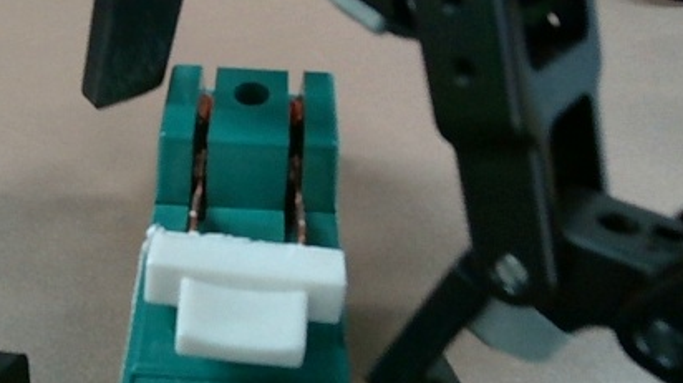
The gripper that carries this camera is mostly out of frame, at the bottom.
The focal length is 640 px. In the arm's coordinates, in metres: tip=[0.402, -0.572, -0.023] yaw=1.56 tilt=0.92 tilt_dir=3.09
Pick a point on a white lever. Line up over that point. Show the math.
White lever: pixel (246, 299)
Where the gripper would land: (213, 381)
Offset right in the picture: about 0.007 m
Offset up in the picture: about -0.014 m (measured parallel to the ground, though from here the point appears above the landing spot)
Picture right, in the arm's axes = (cos(yaw), sin(yaw)) = (cos(1.56), sin(1.56)) = (0.011, 1.000)
Picture up, in the arm's axes = (-sin(yaw), cos(yaw)) = (-1.000, 0.011)
Move = offset right * picture right + offset up * picture up = 0.007 * (0.011, 1.000) + (-0.014) * (-1.000, 0.011) = (0.014, 0.007) m
Target = tip + move = (0.402, -0.572) + (0.014, 0.007) = (0.416, -0.565) m
Length of the move = sqrt(0.014^2 + 0.007^2) = 0.016 m
Lined up to begin with (within 0.02 m)? 0.016 < 0.02, so yes
